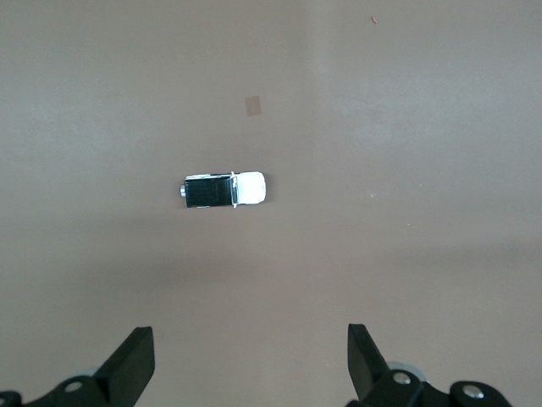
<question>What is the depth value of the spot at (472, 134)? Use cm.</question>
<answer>Approx. 53.3 cm.</answer>
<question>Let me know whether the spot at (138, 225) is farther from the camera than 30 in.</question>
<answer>Nope.</answer>
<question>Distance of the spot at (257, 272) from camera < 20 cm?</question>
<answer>Nope.</answer>
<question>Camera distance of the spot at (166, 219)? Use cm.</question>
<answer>Approx. 55.7 cm.</answer>
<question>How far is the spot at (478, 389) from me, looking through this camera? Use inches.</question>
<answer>Approx. 3.7 in.</answer>
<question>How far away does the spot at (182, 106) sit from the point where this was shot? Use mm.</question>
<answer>Approx. 527 mm.</answer>
